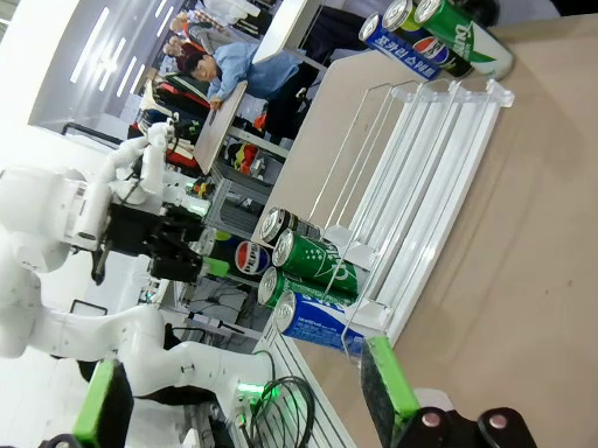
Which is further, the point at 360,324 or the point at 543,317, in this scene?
the point at 360,324

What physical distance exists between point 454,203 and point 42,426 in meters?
3.272

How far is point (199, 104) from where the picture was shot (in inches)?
169.18

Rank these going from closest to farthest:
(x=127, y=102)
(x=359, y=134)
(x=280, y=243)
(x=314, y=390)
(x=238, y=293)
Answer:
(x=280, y=243) < (x=359, y=134) < (x=314, y=390) < (x=238, y=293) < (x=127, y=102)

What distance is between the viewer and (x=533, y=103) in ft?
1.385

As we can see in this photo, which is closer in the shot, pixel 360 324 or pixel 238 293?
pixel 360 324

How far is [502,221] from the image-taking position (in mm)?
416

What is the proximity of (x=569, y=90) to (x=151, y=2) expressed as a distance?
6122 mm

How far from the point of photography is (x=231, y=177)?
2970 mm

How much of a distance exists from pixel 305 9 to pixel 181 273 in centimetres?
176.4

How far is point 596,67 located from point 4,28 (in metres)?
5.072

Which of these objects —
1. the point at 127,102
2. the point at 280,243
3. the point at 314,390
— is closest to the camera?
the point at 280,243

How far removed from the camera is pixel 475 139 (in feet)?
1.595

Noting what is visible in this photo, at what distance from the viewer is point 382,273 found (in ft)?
1.838

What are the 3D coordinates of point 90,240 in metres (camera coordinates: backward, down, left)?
(-0.490, 0.020, 0.264)

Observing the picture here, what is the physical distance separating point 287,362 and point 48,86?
4.483 metres

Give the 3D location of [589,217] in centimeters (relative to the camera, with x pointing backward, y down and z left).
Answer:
(-32.1, -0.9, -26.4)

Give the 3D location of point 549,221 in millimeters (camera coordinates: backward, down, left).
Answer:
(-361, -5, -244)

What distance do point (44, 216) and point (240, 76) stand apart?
239.8 centimetres

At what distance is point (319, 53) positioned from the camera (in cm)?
283.2

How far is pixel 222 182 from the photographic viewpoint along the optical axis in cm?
281.9

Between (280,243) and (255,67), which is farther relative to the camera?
(255,67)

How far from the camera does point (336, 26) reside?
271.4cm
